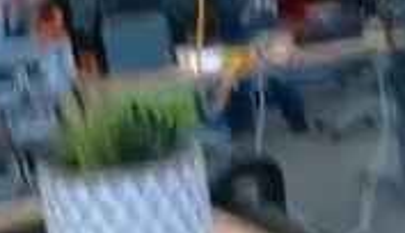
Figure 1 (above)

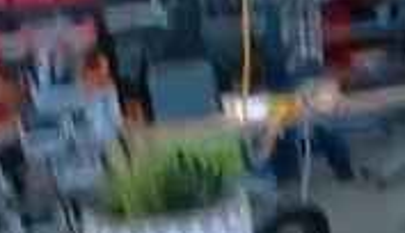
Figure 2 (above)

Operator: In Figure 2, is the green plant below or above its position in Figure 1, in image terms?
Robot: Below
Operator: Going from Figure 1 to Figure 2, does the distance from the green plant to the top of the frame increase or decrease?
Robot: Increase
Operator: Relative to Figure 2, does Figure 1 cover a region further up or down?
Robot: Down
